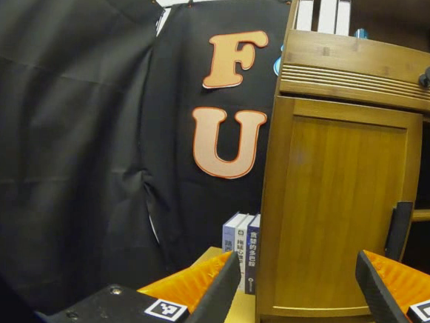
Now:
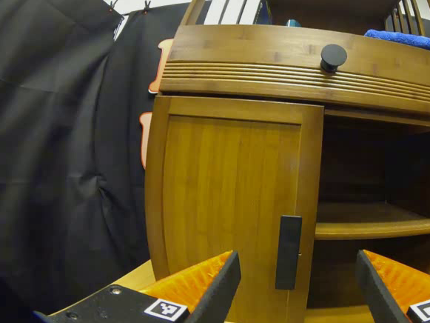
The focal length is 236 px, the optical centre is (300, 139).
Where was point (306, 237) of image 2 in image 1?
[408, 221]
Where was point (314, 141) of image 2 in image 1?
[416, 143]
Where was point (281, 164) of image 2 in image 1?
[392, 160]
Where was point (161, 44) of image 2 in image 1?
[213, 40]
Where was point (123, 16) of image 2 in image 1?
[164, 9]
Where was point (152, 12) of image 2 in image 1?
[197, 7]
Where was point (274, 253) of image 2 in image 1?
[379, 236]
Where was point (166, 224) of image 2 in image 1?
[284, 218]
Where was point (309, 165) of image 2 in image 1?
[412, 161]
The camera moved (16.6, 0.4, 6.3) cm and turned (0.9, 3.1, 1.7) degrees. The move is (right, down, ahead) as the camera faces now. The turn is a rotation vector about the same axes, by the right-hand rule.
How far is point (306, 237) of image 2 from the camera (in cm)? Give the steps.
Match in image 1: (408, 221)
Lens distortion: too large to triangulate
Depth by eye ≈ 31.8 cm
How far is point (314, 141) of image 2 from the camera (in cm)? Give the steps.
Match in image 1: (416, 143)
Lens distortion: too large to triangulate
Depth by eye ≈ 33.7 cm
